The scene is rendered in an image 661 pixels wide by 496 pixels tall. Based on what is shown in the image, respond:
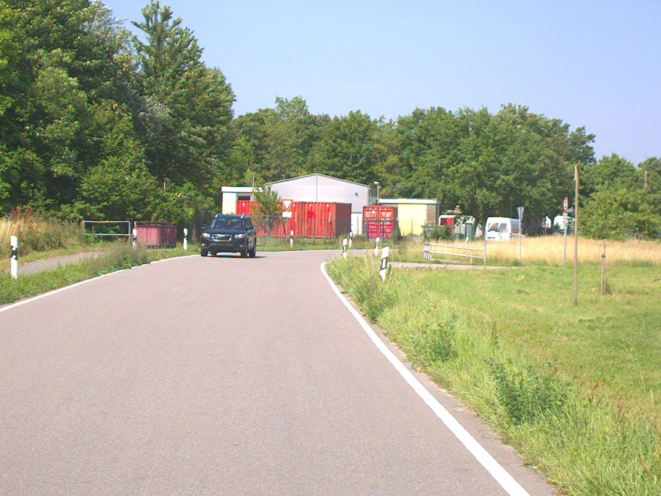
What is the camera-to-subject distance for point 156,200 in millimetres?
77891

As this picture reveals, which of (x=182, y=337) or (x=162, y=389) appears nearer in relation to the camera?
(x=162, y=389)

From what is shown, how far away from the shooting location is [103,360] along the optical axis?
18231mm

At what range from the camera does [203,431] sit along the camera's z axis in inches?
473

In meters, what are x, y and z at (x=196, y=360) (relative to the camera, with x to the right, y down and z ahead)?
(-1.42, 1.19, 18.14)

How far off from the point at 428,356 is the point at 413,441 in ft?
23.0

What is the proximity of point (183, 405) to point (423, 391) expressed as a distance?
281 centimetres

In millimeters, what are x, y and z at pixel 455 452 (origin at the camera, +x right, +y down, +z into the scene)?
(837, 1361, 11475)

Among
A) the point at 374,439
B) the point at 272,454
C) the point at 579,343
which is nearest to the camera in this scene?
the point at 272,454

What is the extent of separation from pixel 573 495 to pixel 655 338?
79.2ft

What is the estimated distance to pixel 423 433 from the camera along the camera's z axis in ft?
40.8

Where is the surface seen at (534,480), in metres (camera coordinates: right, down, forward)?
(1.22, 1.38, 10.29)

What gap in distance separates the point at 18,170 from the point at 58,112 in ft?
16.1

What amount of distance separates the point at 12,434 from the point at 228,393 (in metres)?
3.21

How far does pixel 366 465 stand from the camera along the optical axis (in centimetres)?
1069

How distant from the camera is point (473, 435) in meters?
12.5

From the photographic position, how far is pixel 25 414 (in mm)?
12936

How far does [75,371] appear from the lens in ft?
54.5

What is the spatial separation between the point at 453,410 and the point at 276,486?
458cm

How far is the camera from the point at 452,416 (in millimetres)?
13670

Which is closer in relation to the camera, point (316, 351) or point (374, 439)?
point (374, 439)

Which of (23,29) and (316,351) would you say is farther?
(23,29)

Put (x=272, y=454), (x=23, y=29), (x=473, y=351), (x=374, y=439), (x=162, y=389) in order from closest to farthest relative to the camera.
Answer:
(x=272, y=454) < (x=374, y=439) < (x=162, y=389) < (x=473, y=351) < (x=23, y=29)
